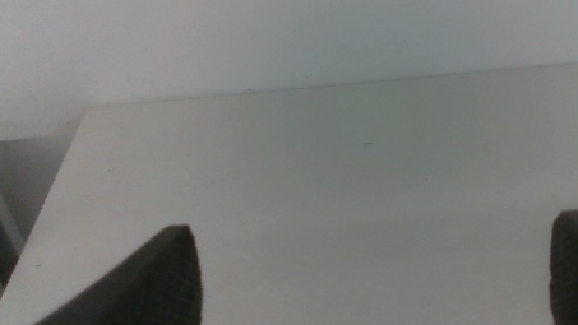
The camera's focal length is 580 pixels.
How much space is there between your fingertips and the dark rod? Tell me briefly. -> The gap from the gripper tips to the dark rod is around 437 mm.
